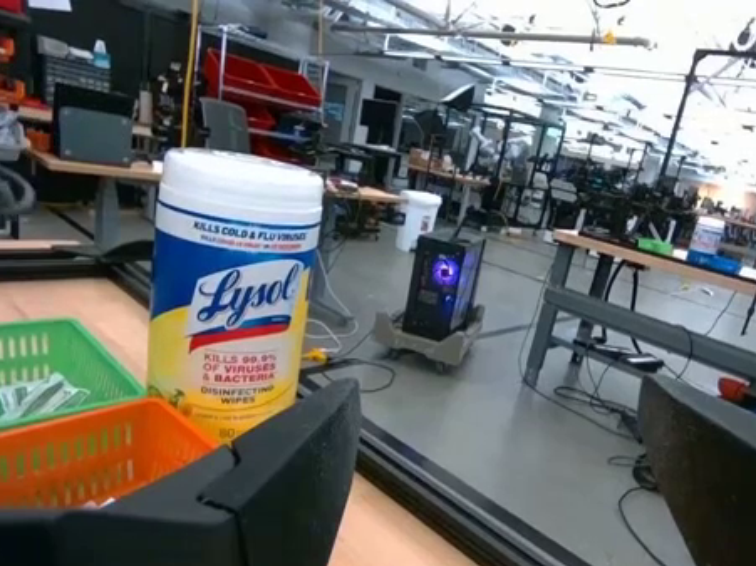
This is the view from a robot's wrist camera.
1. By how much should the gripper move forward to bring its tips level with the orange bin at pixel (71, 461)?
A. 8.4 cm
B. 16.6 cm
B
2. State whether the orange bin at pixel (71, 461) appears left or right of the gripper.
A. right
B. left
B
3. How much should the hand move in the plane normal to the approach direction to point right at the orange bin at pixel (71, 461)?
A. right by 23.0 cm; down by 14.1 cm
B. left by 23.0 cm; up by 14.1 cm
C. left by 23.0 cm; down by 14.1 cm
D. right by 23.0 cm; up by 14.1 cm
C
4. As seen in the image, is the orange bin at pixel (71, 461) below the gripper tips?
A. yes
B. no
A
